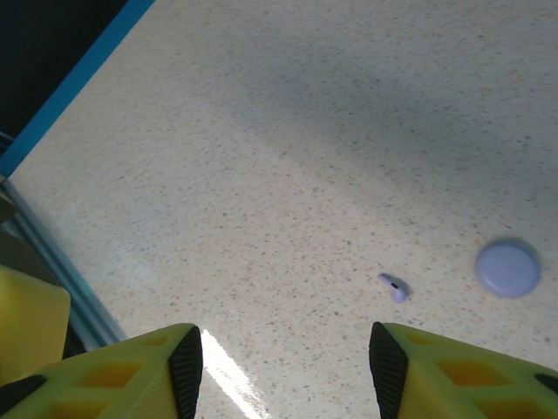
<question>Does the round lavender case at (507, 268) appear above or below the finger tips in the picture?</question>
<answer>Above</answer>
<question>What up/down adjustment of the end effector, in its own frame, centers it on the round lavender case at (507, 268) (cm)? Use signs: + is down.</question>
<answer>10.2</answer>
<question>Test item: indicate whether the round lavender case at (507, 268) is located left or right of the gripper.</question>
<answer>right</answer>
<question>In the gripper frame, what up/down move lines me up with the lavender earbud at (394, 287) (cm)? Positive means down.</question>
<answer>13.6</answer>
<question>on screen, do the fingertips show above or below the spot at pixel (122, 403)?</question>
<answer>Above</answer>
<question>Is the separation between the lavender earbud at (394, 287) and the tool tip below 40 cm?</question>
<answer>Yes</answer>
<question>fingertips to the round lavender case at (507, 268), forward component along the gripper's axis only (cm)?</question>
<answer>17.7</answer>
